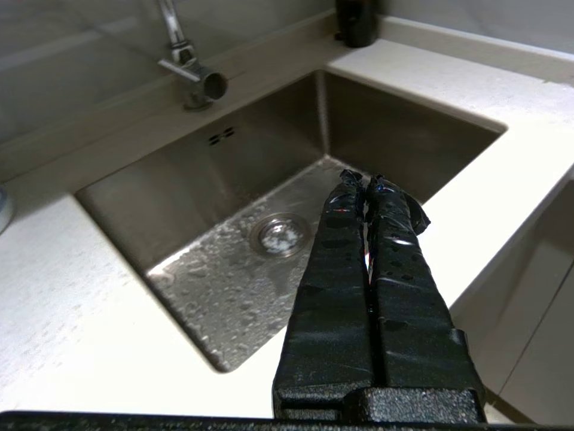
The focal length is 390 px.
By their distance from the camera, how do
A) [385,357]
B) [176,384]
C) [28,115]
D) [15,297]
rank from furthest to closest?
[28,115], [15,297], [176,384], [385,357]

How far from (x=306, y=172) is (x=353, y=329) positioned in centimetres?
78.7

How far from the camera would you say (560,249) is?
1.813 feet

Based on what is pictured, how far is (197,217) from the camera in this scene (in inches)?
29.31

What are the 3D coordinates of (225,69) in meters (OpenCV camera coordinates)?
(-0.117, -0.279, 0.764)

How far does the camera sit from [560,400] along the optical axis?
2.438 ft

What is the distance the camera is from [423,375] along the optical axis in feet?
0.222

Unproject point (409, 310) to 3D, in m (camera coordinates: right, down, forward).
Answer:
(0.026, 0.020, 0.081)

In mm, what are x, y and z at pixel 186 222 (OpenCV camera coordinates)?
(-182, 14, 735)

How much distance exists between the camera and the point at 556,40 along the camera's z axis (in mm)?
570

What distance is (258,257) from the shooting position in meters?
0.719

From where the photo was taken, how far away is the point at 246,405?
317 mm

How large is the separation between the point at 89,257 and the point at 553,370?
0.826 metres

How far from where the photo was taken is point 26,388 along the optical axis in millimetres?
369

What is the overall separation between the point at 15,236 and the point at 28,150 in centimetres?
15.9

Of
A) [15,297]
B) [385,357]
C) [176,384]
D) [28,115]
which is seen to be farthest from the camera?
[28,115]

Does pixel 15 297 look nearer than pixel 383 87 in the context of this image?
Yes

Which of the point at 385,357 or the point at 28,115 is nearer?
the point at 385,357

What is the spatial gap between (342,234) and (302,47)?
81.0 cm

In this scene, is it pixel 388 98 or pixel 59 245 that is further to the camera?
pixel 388 98

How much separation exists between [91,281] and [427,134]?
0.529 m

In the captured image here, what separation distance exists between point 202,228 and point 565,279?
0.633m

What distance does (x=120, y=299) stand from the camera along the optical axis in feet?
1.400
